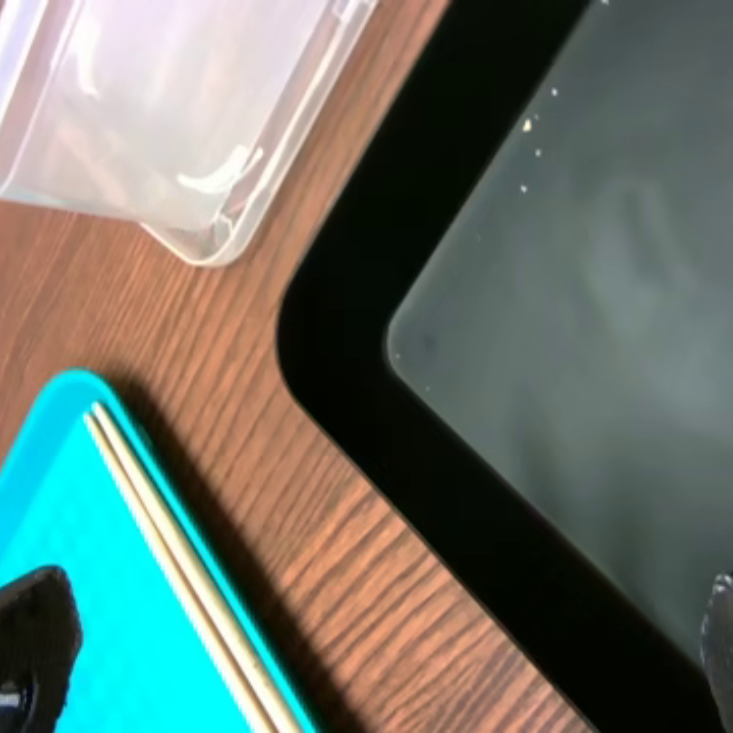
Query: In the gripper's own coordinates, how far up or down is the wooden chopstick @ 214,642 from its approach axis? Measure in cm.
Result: It's 12.6 cm down.
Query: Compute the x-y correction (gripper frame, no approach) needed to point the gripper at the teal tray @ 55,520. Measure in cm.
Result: It's 16.6 cm to the left and 13.6 cm down in the gripper's frame.
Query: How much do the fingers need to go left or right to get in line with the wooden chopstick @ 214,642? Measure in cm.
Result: Roughly 6.5 cm to the left.
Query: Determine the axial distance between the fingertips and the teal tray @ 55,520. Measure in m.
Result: Approx. 0.193 m.
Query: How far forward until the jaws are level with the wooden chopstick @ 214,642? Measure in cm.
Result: About 10.8 cm.
